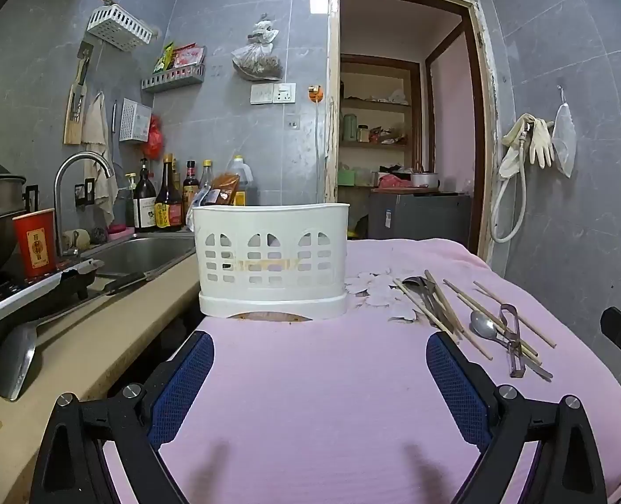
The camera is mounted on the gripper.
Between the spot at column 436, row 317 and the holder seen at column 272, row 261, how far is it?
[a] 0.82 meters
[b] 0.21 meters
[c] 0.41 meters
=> [b] 0.21 meters
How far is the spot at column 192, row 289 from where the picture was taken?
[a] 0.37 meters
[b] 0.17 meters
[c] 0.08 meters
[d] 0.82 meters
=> [a] 0.37 meters
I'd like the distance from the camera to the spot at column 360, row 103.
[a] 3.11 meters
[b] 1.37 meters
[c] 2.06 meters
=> [c] 2.06 meters
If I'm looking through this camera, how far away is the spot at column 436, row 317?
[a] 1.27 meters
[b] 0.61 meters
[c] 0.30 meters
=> [c] 0.30 meters
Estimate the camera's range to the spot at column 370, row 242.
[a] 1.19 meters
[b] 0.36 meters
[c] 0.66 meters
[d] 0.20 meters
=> [c] 0.66 meters
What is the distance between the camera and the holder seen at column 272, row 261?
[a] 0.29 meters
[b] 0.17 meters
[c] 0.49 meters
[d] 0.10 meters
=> [a] 0.29 meters
